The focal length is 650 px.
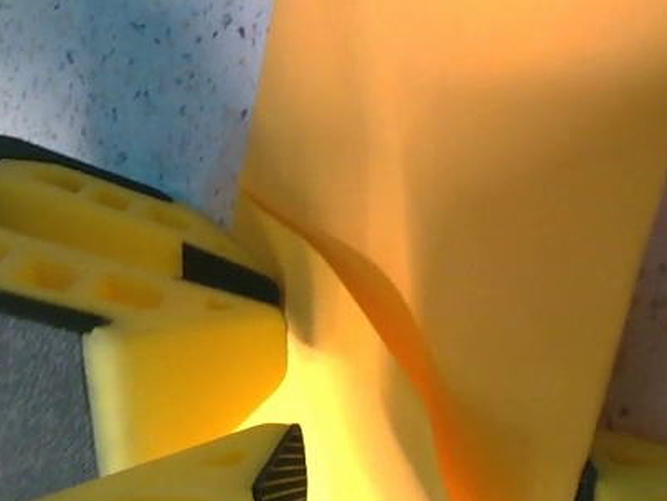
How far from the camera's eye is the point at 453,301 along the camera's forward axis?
0.319 ft

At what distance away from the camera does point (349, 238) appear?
116 mm

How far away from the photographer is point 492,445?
9.2 centimetres

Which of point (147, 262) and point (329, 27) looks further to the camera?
point (147, 262)

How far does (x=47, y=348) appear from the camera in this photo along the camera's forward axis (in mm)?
92

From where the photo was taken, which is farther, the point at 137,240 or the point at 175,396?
the point at 137,240

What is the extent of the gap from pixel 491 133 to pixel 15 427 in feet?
0.255

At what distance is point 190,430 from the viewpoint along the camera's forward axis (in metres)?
0.108

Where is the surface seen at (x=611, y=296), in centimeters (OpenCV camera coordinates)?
(3.6, 0.6, 8.0)

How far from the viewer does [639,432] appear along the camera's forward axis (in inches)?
3.40

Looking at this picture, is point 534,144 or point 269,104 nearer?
point 534,144

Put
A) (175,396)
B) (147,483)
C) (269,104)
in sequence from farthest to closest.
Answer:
(269,104)
(175,396)
(147,483)

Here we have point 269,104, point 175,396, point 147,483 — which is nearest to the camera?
point 147,483

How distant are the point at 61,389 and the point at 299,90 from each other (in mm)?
64

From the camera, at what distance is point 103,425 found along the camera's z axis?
0.097 m

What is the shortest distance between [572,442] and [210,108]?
0.105 m

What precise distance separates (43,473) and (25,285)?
0.088 feet

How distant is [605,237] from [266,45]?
0.256 ft

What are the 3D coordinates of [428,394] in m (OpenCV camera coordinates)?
(0.015, 0.023, 0.102)

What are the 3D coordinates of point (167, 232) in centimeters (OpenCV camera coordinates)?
(-3.3, -0.4, 13.5)

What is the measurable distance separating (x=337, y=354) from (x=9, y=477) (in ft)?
0.172

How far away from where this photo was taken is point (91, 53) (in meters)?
0.184

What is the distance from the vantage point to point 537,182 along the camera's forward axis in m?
0.085
